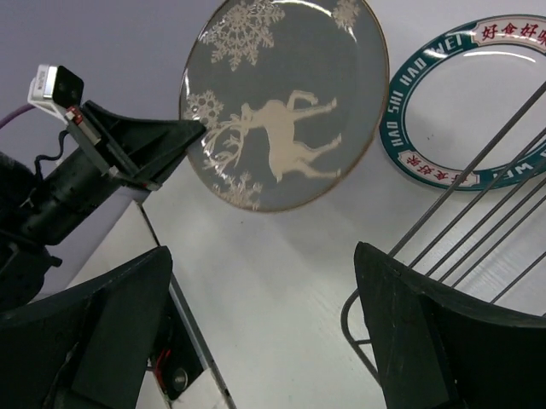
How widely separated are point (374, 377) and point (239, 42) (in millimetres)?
351

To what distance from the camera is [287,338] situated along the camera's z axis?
0.41m

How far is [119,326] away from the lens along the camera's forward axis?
0.10m

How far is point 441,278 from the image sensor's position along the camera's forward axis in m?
0.33

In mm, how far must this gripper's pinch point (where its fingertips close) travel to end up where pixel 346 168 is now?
138

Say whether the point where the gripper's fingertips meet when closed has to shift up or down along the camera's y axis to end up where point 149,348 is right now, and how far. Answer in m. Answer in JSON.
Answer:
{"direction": "down", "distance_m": 0.032}

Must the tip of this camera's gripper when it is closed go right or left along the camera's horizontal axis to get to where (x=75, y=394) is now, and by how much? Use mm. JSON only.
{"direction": "left", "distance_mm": 41}

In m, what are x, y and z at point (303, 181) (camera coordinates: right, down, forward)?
(0.024, -0.022, 0.286)

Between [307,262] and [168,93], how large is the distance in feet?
1.31

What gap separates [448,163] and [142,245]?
1.715ft

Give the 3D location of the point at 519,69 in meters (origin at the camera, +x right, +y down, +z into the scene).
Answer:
(0.250, -0.140, 0.340)

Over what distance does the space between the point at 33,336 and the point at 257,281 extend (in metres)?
0.40

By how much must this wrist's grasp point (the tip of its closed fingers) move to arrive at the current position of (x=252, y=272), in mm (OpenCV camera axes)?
(-26, 71, 318)

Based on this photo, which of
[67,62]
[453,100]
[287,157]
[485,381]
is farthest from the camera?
[67,62]

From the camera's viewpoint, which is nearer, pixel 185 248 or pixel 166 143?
pixel 166 143

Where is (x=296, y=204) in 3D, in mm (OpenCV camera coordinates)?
(19, -2, 288)

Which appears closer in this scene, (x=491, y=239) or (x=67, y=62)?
(x=491, y=239)

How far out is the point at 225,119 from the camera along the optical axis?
332mm

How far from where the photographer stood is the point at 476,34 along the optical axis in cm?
36.8

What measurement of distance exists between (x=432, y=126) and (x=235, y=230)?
0.30m

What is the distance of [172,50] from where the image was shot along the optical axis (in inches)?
22.01

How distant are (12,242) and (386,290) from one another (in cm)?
35.2

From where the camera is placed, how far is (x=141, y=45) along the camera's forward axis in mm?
531

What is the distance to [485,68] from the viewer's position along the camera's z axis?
36.0 centimetres

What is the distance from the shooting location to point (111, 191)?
1.185 ft

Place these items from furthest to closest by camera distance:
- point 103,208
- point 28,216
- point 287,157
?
point 103,208, point 28,216, point 287,157

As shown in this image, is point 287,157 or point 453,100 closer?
point 287,157
